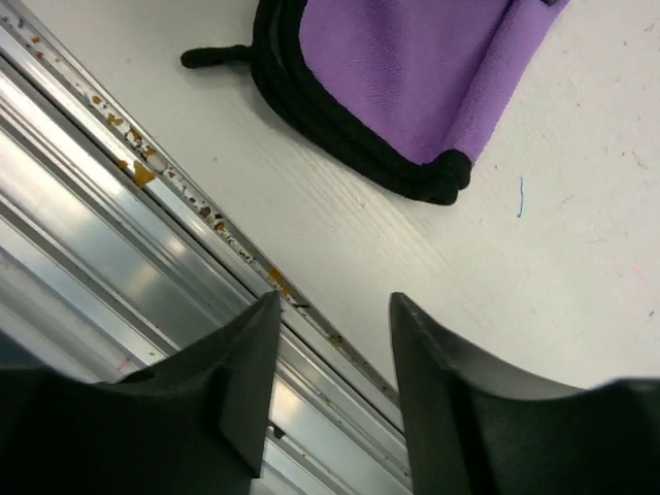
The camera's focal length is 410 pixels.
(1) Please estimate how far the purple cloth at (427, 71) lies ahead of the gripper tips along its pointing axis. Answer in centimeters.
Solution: Estimated 12.6 cm.
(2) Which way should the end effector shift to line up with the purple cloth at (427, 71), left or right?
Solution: It's right for the purple cloth at (427, 71).
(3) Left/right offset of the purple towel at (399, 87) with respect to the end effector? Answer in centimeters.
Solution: It's 3.3 cm to the right.
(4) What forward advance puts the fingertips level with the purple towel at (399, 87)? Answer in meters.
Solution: 0.119 m more.
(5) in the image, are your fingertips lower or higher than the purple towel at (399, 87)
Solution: In the image, the fingertips appear lower than the purple towel at (399, 87).
